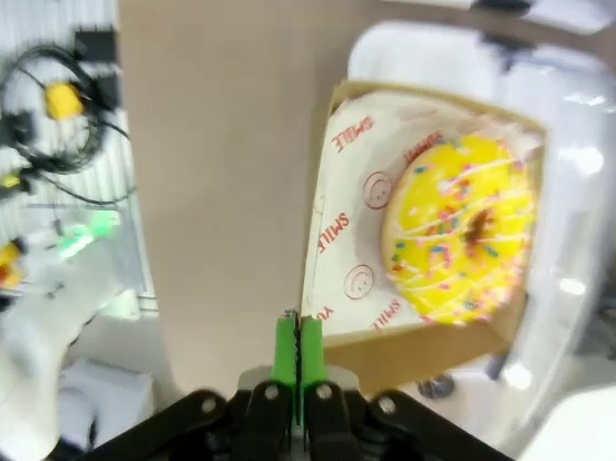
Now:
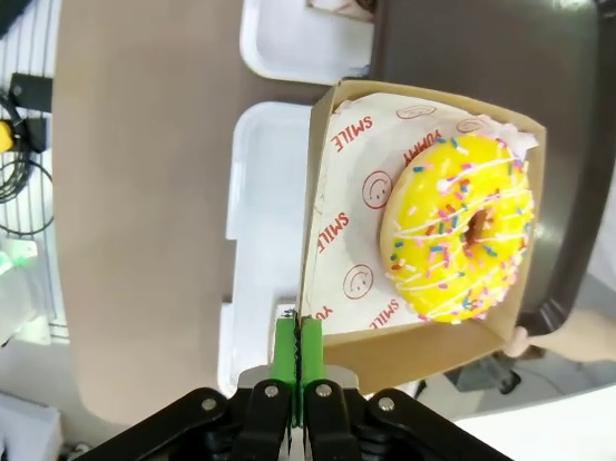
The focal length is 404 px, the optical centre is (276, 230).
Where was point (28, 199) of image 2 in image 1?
[107, 165]
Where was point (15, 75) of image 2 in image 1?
[75, 31]
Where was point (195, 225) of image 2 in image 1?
[304, 181]
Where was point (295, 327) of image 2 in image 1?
on the gripper
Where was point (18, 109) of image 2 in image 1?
[86, 69]
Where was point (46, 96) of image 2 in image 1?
[114, 51]
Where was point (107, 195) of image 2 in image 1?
[196, 151]
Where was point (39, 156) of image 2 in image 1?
[114, 117]
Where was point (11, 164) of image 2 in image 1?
[85, 129]
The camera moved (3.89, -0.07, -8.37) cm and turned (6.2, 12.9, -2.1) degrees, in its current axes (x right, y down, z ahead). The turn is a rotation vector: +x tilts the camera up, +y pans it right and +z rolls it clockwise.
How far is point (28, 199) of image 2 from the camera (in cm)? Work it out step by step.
In image 1: (107, 165)
Lens distortion: too large to triangulate
Estimated depth ≈ 65.2 cm
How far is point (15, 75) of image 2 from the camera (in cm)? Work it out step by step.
In image 1: (75, 31)
Lens distortion: too large to triangulate
Estimated depth ≈ 56.0 cm
